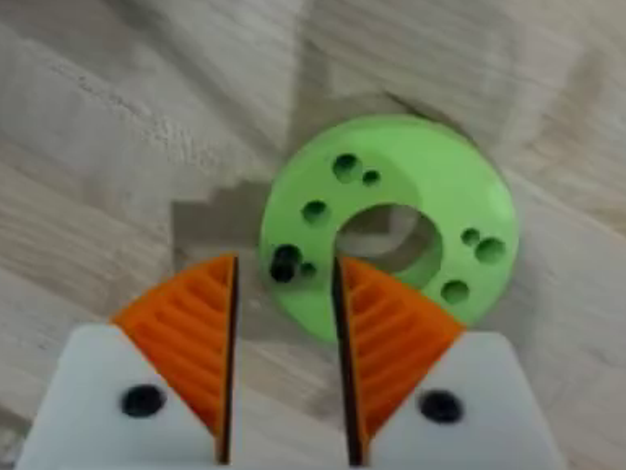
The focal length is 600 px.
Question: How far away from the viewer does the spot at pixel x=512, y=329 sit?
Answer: 24 cm

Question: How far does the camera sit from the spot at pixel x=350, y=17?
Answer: 19 cm

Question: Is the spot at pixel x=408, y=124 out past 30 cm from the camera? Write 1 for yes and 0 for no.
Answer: 0

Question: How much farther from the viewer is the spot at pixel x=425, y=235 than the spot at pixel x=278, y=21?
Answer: 3 cm

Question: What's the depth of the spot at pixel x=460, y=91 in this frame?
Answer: 20 cm

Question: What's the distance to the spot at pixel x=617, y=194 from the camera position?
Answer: 22 cm

